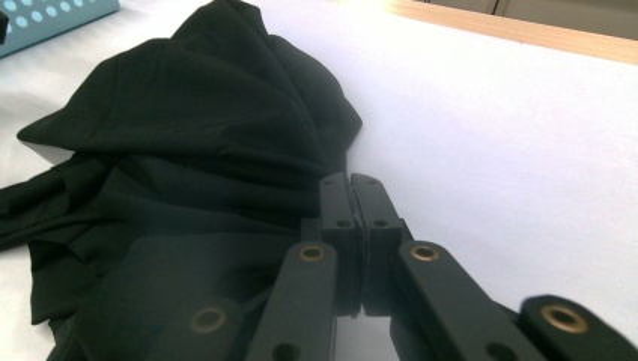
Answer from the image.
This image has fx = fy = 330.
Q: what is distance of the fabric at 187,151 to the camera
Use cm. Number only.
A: 17.1
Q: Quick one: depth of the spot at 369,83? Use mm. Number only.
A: 267
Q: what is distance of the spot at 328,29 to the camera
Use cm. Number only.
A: 33.5
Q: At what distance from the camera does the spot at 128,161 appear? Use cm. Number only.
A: 18.0
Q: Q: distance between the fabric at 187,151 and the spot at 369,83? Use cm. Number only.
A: 15.9
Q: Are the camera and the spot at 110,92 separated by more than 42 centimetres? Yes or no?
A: no
